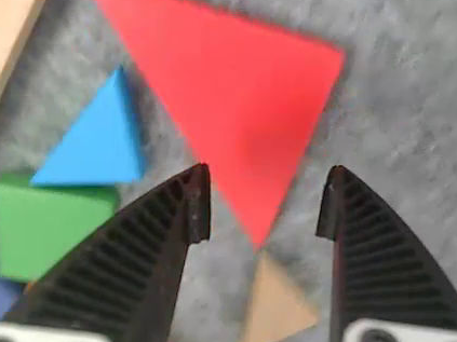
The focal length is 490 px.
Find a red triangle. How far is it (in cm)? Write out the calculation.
Position in the image: (226, 89)
Edges: (167, 112), (289, 30)
Apparent size = √((289 − 167)² + (112 − 30)²) = 147 px
Actual size ≈ 4.0 cm
Distance from the camera = focal length × actual size ÷ apparent size = 490 × 4.0 ÷ 147 = 13.3 cm
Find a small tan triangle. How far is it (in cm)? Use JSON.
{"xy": [273, 309], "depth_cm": 16.7}
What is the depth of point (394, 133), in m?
0.147
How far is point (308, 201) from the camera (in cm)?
15.8
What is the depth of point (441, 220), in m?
0.161
